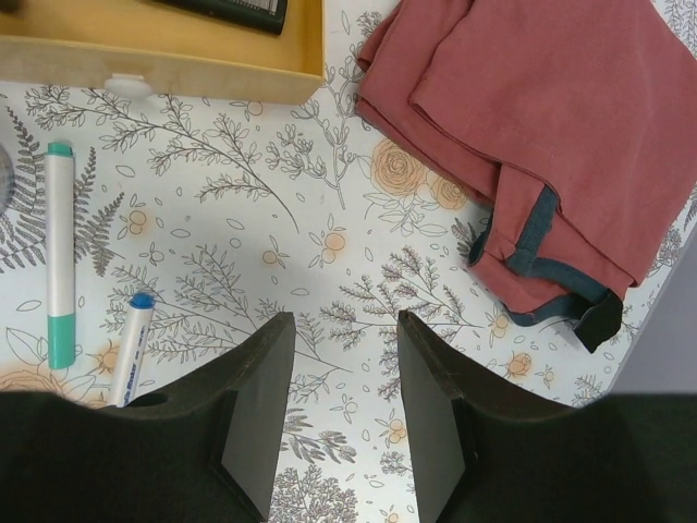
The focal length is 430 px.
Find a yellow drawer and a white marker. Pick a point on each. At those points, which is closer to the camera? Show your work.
Yellow drawer: pixel (61, 43), depth ≈ 16.8 cm
White marker: pixel (59, 158), depth ≈ 22.3 cm
Depths: 16.8 < 22.3
Closer: yellow drawer
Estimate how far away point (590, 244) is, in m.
0.297
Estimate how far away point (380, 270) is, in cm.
28.5
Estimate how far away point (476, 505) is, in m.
0.065
